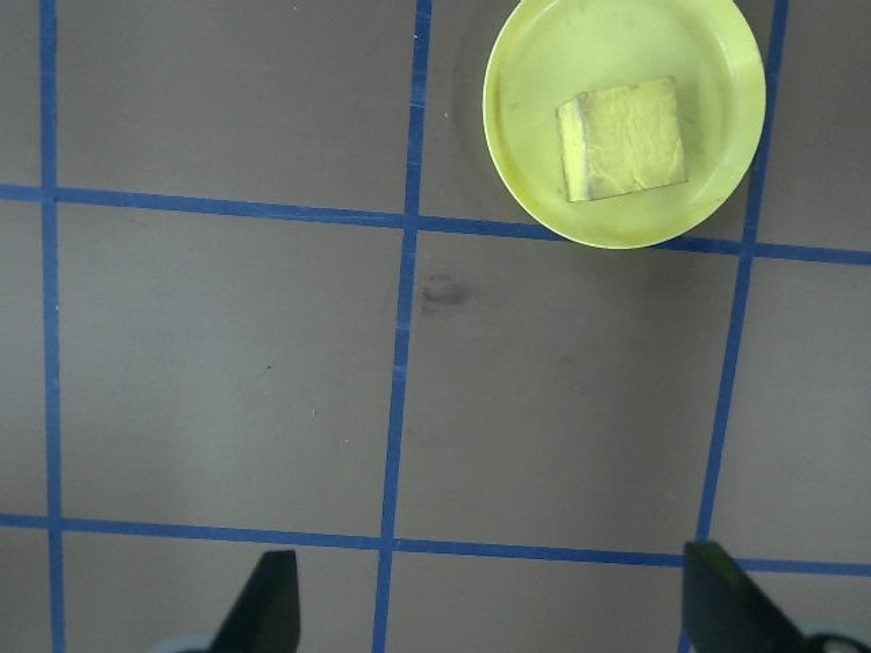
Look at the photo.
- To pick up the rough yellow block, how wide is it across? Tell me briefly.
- 7.1 centimetres wide.
